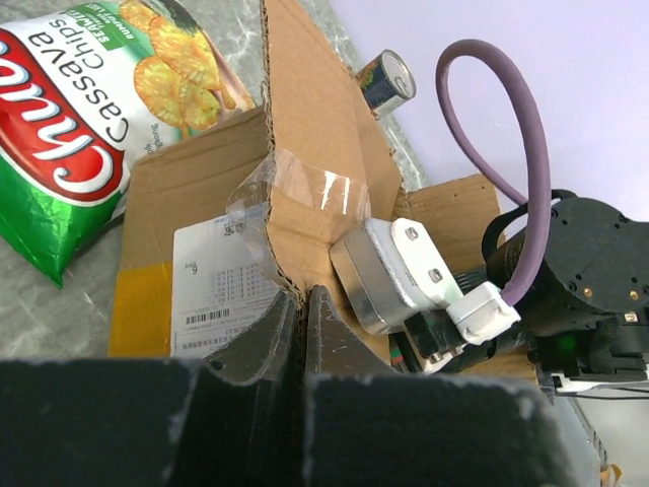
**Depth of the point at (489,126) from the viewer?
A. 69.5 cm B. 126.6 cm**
A

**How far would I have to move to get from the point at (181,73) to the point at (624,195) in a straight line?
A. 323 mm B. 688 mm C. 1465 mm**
B

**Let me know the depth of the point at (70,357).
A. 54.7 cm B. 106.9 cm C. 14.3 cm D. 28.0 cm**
D

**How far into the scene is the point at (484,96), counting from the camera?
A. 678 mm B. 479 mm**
A

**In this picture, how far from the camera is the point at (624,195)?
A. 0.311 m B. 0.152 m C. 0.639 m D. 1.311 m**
C

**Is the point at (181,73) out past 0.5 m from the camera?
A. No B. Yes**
A

